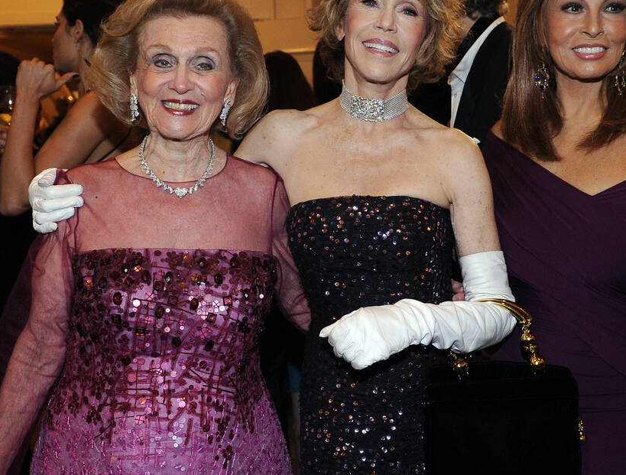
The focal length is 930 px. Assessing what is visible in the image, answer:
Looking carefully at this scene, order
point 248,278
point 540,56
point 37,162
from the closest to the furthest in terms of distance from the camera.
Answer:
point 248,278
point 540,56
point 37,162

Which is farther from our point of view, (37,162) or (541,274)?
(37,162)

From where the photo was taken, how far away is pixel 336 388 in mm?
1963

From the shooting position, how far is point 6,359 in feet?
6.75

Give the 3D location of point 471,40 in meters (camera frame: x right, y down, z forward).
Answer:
(0.50, -0.62, 2.92)

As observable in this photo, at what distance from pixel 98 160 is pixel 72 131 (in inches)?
5.6

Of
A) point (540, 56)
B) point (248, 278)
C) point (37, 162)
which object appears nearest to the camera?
point (248, 278)

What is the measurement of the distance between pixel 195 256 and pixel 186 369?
23 cm

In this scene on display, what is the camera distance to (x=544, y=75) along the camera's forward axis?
227 centimetres

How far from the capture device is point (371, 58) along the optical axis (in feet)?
6.63

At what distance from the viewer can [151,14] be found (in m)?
1.99

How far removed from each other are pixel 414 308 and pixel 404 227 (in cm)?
24

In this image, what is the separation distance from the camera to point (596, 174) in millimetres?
2115

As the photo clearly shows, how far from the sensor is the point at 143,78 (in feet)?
6.53

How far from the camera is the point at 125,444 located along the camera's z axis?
1838mm

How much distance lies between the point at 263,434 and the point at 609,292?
84 centimetres

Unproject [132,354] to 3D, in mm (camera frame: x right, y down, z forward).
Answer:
(-360, 234, 1870)

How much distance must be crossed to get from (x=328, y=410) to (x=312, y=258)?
323mm

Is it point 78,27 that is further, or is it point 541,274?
point 78,27

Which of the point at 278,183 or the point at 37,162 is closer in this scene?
the point at 278,183

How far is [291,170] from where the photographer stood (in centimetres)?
209

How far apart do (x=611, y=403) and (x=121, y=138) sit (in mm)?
1820

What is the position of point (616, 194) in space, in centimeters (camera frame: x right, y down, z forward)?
(69, -10, 207)
